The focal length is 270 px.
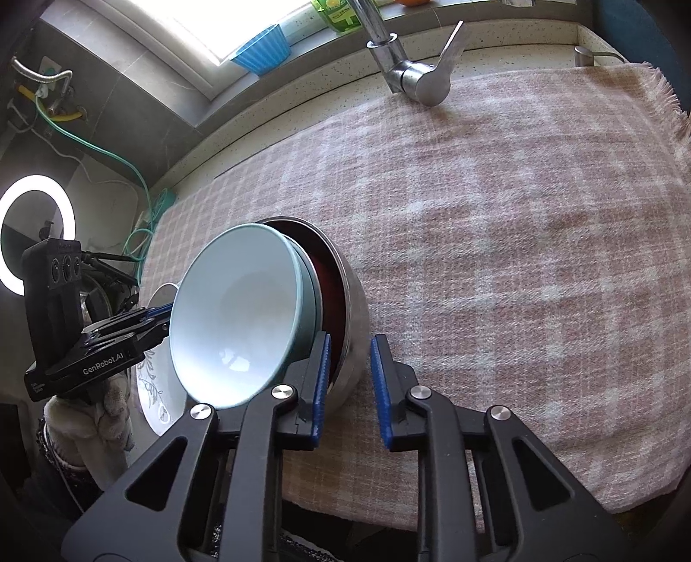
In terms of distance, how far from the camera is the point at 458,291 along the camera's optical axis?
0.172 metres

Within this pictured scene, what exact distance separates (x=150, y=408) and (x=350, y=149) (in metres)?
0.399

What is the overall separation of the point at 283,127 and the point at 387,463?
498mm

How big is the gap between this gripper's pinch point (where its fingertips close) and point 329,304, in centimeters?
2.4

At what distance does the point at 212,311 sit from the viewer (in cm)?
16.0

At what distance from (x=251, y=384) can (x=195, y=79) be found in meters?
0.678

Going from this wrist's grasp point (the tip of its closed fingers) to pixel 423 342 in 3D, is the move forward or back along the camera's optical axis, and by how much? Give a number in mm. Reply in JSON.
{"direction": "forward", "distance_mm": 43}

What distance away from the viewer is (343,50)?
32.3 centimetres

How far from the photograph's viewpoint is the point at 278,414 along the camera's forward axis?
2.72 inches

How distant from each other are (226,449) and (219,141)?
612 millimetres

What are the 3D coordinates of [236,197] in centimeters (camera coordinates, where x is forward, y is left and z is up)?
(34.2, 15.4, 10.6)

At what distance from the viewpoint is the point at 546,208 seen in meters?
0.153

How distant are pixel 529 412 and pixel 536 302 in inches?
2.87

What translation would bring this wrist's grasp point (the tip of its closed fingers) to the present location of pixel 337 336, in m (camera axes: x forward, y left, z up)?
(0.005, 0.006, 0.004)

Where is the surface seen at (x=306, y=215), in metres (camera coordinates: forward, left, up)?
(0.258, 0.039, 0.057)

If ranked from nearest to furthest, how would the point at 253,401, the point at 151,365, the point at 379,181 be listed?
the point at 253,401, the point at 379,181, the point at 151,365

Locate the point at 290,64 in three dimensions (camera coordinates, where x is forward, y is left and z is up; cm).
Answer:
(34.9, 9.8, 36.0)

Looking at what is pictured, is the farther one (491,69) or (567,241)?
(491,69)

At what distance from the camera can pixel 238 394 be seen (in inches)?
5.00

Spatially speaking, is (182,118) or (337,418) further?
(182,118)

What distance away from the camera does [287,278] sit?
5.71 inches

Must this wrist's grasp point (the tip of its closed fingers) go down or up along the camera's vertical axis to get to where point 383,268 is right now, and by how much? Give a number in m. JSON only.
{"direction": "up", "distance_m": 0.040}

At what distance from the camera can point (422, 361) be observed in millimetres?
168

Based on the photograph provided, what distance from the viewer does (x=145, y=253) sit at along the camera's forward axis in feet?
1.809

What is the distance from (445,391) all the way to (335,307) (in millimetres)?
95

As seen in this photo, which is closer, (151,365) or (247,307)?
(247,307)

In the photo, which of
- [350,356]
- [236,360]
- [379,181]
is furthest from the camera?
[379,181]
